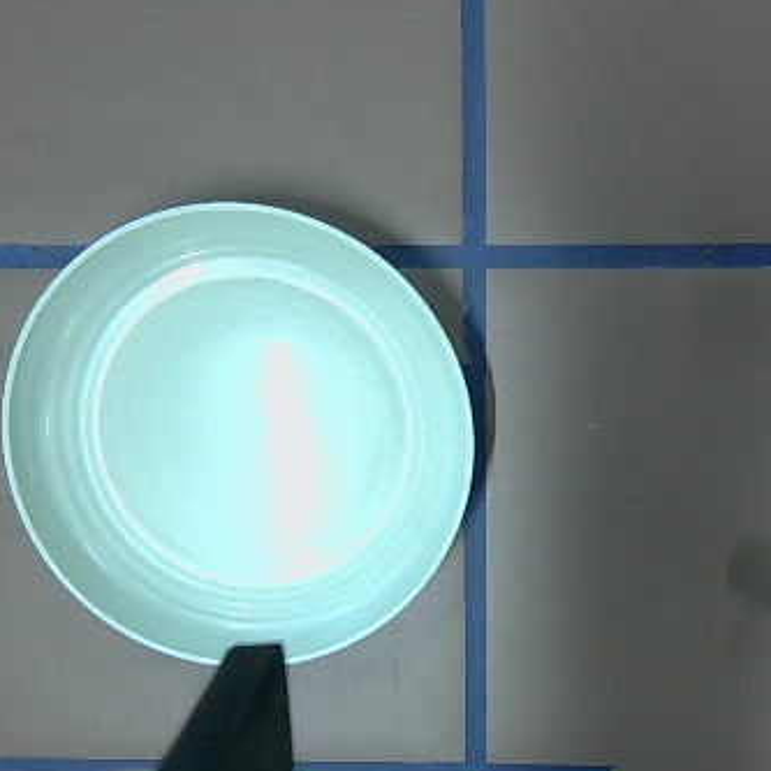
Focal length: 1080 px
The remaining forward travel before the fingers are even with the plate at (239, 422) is 30.7cm.
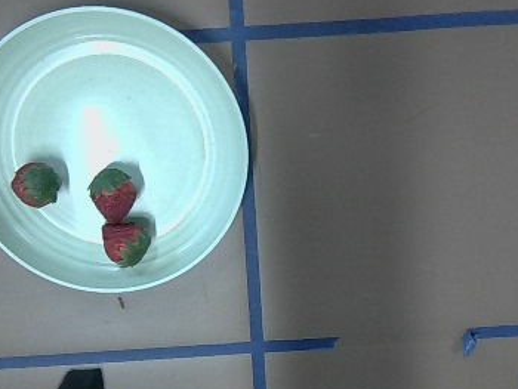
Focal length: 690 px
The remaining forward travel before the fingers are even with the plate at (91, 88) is 33.6cm.
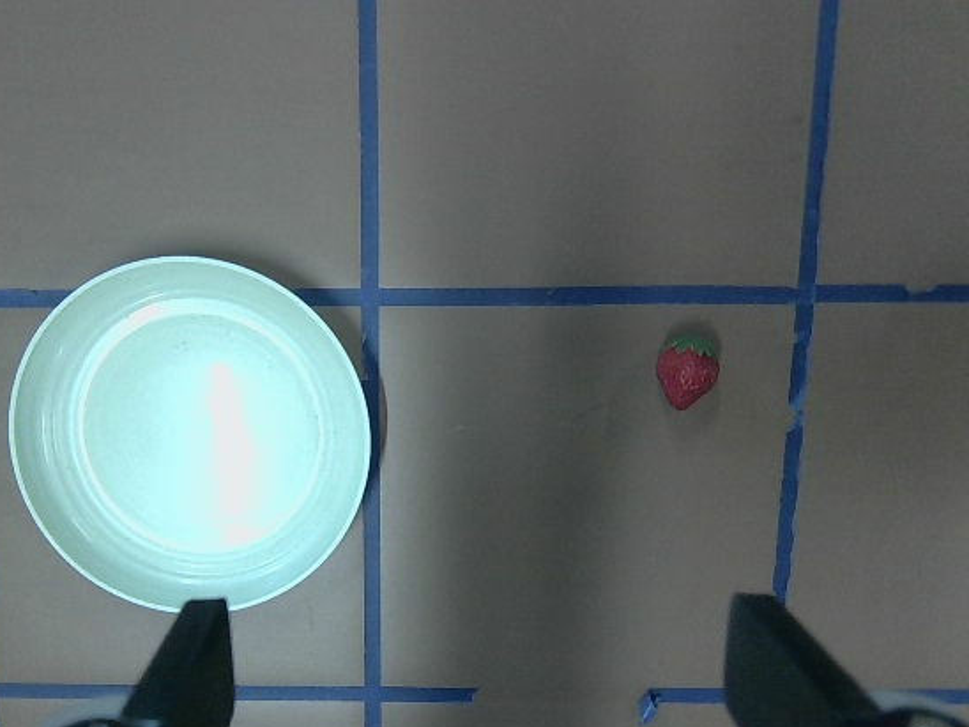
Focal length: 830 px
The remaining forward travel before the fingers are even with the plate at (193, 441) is 30.6cm.
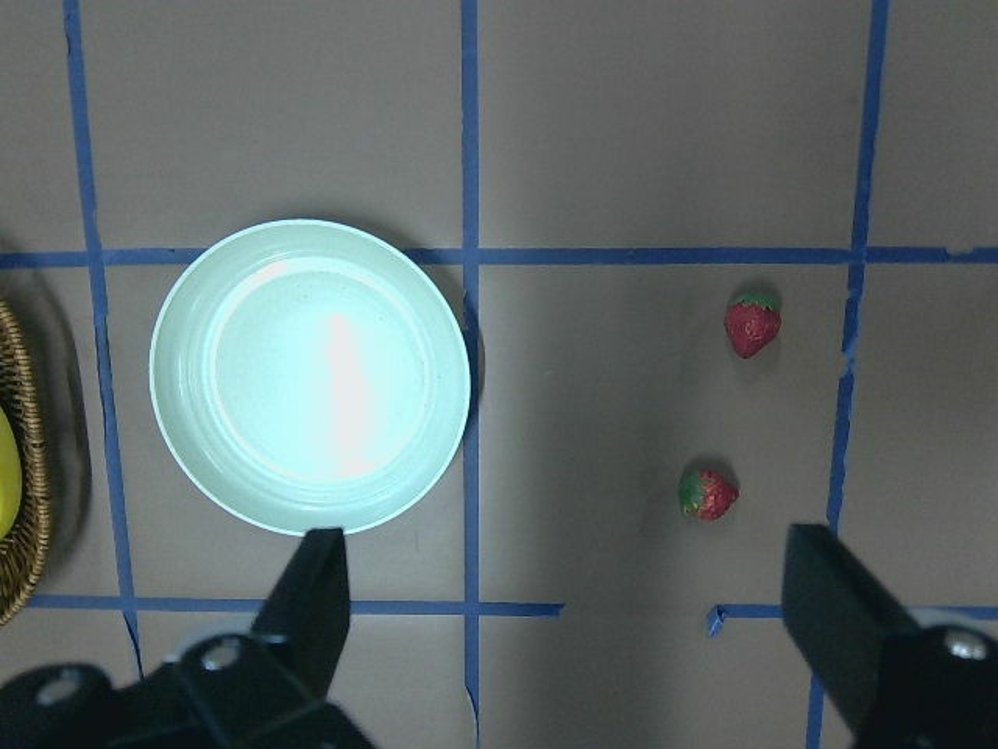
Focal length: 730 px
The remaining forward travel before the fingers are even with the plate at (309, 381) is 30.3cm.
